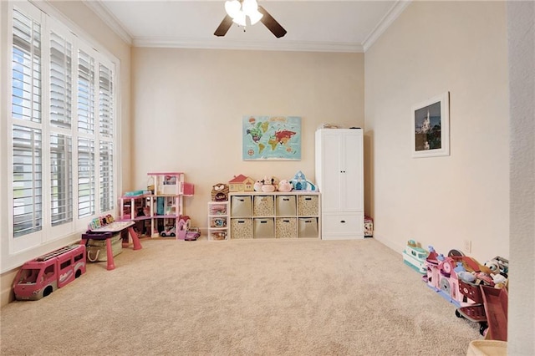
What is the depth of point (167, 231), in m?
3.625
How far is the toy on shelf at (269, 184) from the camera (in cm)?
364.3
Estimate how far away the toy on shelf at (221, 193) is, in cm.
355.3
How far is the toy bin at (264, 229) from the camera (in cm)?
351.0
